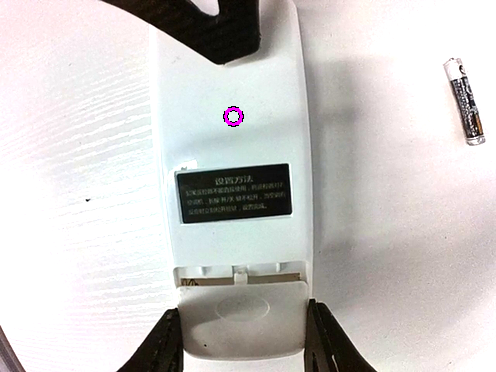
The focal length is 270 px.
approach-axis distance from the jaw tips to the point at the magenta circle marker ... 1.0 inches
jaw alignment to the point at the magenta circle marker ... 0.1 inches left, 2.8 inches up
